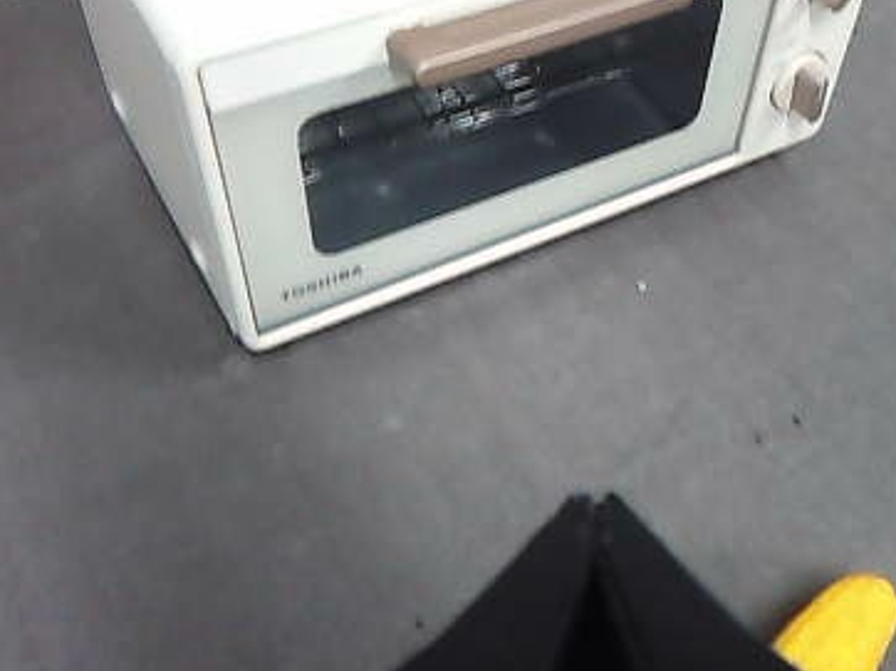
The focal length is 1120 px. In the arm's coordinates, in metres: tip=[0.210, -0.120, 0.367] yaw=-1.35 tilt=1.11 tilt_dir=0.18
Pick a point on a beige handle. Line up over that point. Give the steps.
Beige handle: pixel (461, 45)
Spot straight below the gripper: below the picture
Error right in the picture: about -0.041 m
Error up in the picture: about 0.318 m
Picture right, in the arm's axes = (cos(yaw), sin(yaw)) = (cos(-1.35), sin(-1.35)) = (0.219, -0.976)
Picture up, in the arm's axes = (-sin(yaw), cos(yaw)) = (0.976, 0.219)
Move = error right * picture right + error up * picture up = -0.041 * (0.219, -0.976) + 0.318 * (0.976, 0.219) = (0.301, 0.110) m
Target = tip + move = (0.210, -0.120) + (0.301, 0.110) = (0.511, -0.010) m
Distance to move = sqrt(0.301^2 + 0.110^2) = 0.320 m
Already lined up (within 0.02 m)? 0.320 >= 0.02, so no
